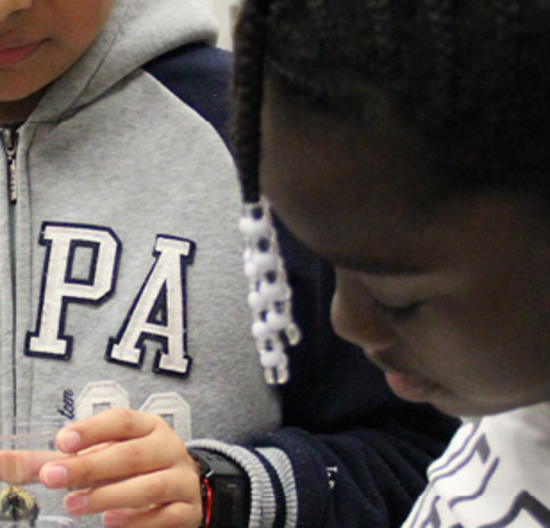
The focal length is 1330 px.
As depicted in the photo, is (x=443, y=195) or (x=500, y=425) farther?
(x=500, y=425)

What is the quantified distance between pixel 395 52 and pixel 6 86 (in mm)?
605

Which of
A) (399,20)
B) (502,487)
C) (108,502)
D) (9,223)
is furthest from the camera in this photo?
(9,223)

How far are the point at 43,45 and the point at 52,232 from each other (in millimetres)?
157

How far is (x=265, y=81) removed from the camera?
25.8 inches

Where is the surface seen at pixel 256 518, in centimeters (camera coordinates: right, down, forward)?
(-1, 20, 104)

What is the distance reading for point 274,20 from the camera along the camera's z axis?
64cm

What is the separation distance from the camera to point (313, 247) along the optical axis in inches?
25.6

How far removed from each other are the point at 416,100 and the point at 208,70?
632mm

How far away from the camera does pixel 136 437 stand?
99cm

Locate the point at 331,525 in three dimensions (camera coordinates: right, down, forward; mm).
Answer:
(47, 217, 1093)

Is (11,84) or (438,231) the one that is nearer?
(438,231)

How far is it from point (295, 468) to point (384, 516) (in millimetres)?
107

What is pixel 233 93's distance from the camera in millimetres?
683

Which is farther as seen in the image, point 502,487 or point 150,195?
point 150,195

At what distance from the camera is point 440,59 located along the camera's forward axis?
0.58 meters

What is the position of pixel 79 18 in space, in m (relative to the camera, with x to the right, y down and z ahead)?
(-0.16, -0.20, 1.09)

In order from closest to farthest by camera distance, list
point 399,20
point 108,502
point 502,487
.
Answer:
1. point 399,20
2. point 502,487
3. point 108,502

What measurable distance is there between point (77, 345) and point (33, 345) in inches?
1.5

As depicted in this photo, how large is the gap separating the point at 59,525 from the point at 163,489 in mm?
147

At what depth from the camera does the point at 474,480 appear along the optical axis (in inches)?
30.0

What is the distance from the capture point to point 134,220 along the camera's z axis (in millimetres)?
1145

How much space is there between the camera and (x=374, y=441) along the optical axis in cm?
116
